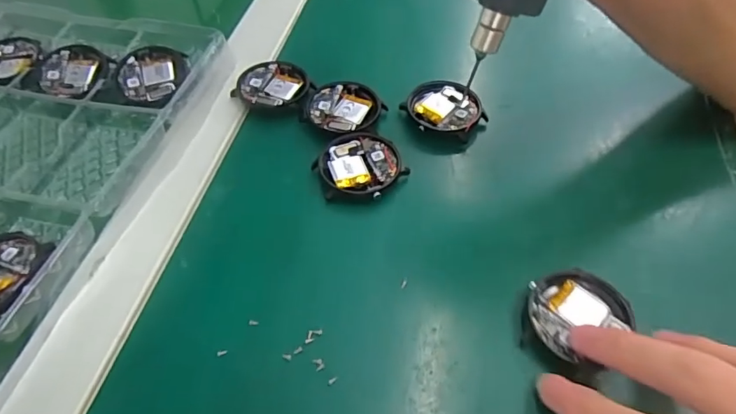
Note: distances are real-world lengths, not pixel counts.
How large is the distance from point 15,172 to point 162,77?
0.331ft

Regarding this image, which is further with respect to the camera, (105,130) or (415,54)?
(415,54)

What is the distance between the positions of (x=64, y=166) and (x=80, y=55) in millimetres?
94

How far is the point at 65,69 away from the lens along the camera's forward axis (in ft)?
1.05

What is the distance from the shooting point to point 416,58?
1.995ft

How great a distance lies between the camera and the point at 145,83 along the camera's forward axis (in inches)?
12.04

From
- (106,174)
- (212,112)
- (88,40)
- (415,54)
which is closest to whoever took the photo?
(106,174)

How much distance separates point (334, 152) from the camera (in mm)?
273

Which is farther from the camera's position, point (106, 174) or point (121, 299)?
point (106, 174)

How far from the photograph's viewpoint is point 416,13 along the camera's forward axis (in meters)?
0.57

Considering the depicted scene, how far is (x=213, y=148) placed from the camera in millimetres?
281

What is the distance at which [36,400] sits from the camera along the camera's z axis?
0.20 metres

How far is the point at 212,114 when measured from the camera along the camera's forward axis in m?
0.30

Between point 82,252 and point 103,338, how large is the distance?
0.158 ft

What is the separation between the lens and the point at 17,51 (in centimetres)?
33.8

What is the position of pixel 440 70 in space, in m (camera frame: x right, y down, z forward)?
(0.093, -0.175, 0.621)

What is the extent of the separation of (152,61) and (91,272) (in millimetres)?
149

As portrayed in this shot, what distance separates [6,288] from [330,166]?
16.3 centimetres

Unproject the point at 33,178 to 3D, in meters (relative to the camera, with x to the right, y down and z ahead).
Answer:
(-0.190, -0.016, 0.274)

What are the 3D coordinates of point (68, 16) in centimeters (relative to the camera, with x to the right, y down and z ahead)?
(-21.0, -13.3, 33.8)

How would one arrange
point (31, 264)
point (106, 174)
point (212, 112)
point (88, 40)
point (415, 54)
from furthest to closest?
point (415, 54) > point (88, 40) > point (212, 112) > point (106, 174) > point (31, 264)

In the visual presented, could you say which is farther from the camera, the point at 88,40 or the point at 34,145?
the point at 88,40
